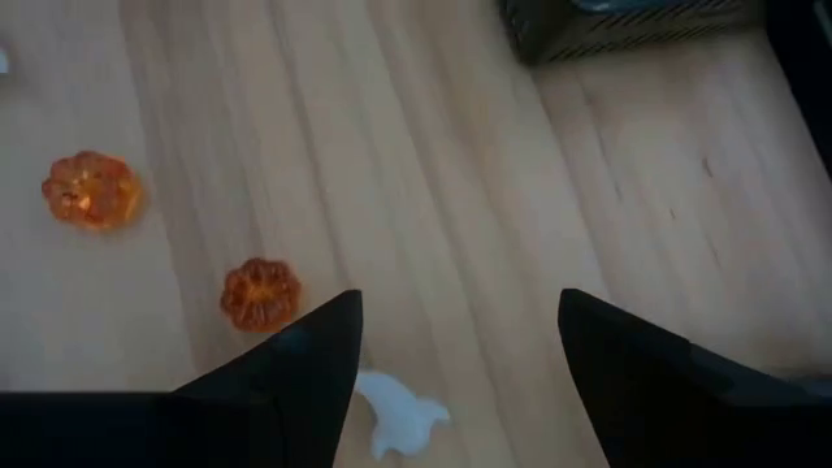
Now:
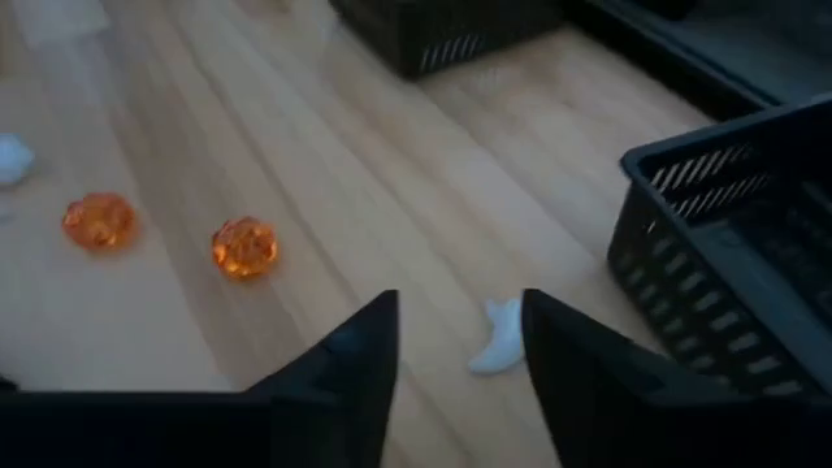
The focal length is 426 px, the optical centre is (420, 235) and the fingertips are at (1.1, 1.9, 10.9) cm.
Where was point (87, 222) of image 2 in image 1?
[77, 195]
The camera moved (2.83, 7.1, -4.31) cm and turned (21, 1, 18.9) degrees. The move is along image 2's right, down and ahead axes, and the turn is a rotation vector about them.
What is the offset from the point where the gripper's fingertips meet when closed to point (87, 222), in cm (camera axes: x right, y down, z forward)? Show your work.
In image 1: (77, 195)
Lens distortion: small
Corrected for the turn = (77, 195) rotated by (-21, -1, -18.9) degrees = (67, 482)
Shift in y = 482 − 222 = 260 px
Pixels from centre = 482 − 235 = 247 px
Depth = (focal length × move down − pixels from centre × move ahead) / shift = (426 × 7.1 − 247 × (-4.31)) / 260 = (3024.6 − (-1064.57)) / 260 = 4089.17 / 260 = 15.7 cm
Right of the camera ≈ -12.5 cm
Down from the camera ≈ -0.5 cm
Offset = (right, down, depth) − fingertips = (-12.5, -0.5, 15.7) − (1.1, 1.9, 10.9) = (-13.6, -2.4, 4.8) cm
If I closed now, would that point be between the fingertips? no
